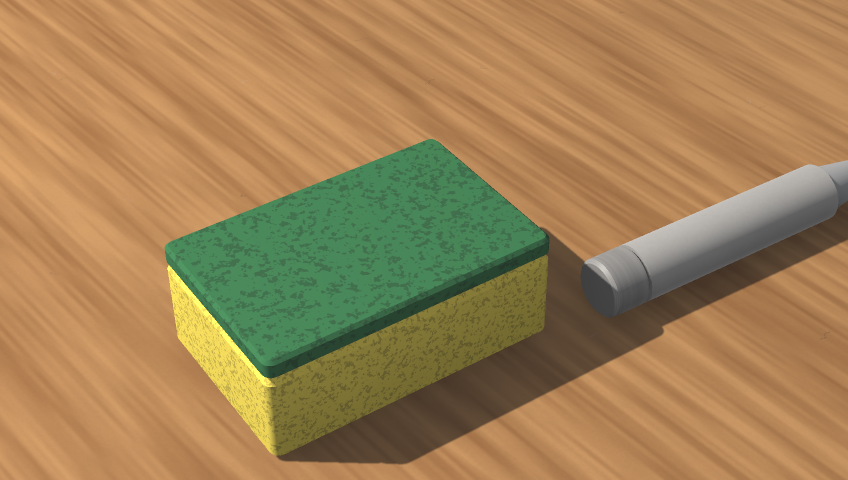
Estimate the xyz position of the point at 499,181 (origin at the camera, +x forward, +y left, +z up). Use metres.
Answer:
(0.467, -0.023, 0.018)

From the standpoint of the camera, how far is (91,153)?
0.480m

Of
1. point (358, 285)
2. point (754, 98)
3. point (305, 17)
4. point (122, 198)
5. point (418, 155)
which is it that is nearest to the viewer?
point (358, 285)

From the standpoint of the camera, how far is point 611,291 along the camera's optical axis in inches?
16.05

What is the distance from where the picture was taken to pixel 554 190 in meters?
0.463

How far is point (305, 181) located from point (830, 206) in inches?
6.25

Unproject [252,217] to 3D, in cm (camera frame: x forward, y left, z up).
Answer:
(39.9, 4.6, 0.6)

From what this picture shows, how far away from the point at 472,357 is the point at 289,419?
56 millimetres

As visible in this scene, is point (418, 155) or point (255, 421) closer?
point (255, 421)

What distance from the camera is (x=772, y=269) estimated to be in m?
0.433

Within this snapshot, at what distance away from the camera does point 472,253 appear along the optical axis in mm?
387

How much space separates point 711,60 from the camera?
52.0 centimetres

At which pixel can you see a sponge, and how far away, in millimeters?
[356,292], 375 millimeters

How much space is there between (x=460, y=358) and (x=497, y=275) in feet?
0.085

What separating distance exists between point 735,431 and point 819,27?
20.7 cm

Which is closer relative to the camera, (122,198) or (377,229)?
(377,229)

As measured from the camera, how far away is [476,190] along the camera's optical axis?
407 millimetres

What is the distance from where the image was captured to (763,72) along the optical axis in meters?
0.514
